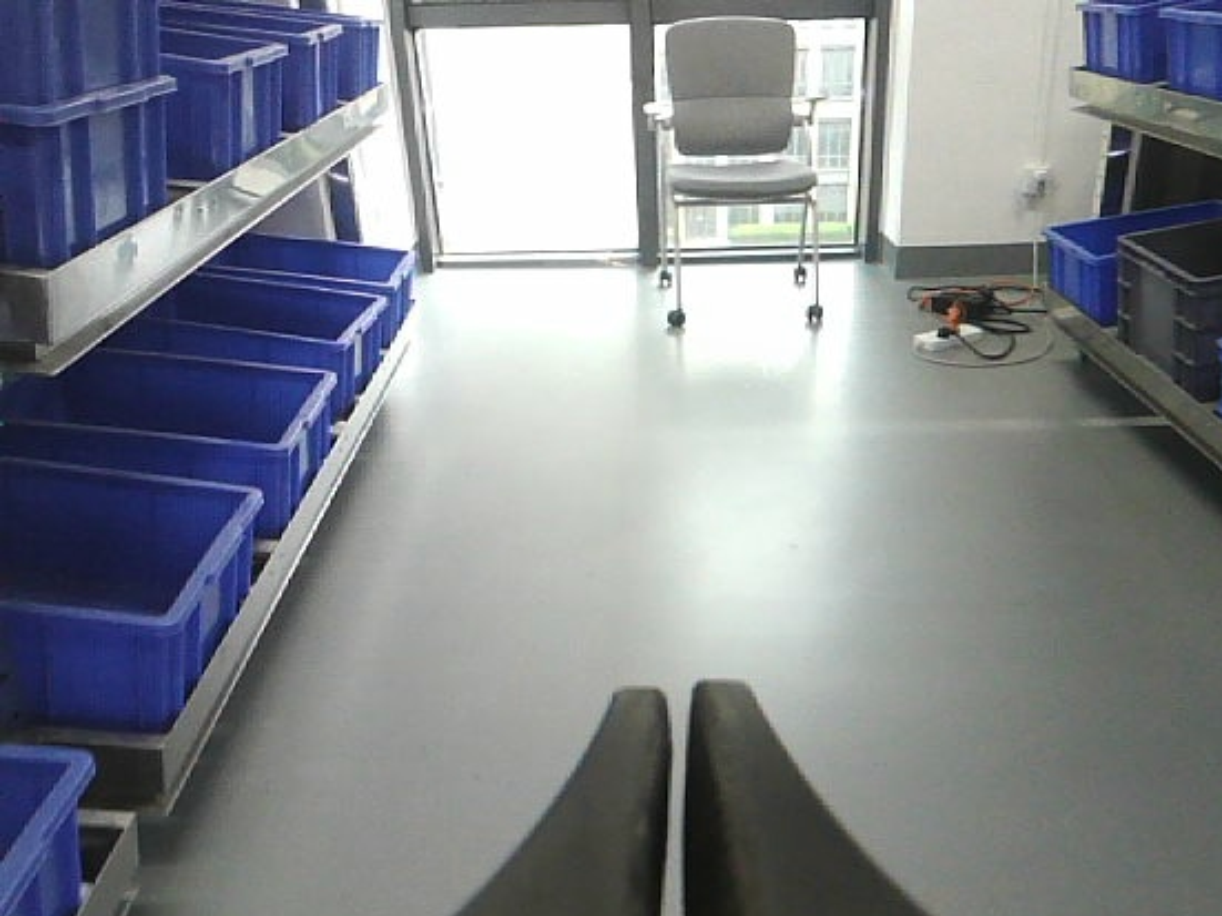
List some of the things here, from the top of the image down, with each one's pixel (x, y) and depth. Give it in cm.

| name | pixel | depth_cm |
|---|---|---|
| blue plastic bin | [225, 109] | 154.0 |
| gray office chair | [730, 114] | 362.5 |
| blue plastic bin | [76, 171] | 109.9 |
| metal shelf | [49, 320] | 106.1 |
| blue plastic bin | [349, 322] | 239.1 |
| blue plastic bin | [151, 336] | 211.0 |
| blue plastic bin | [267, 429] | 196.3 |
| blue plastic bin | [118, 591] | 156.5 |
| metal shelf | [145, 772] | 126.7 |

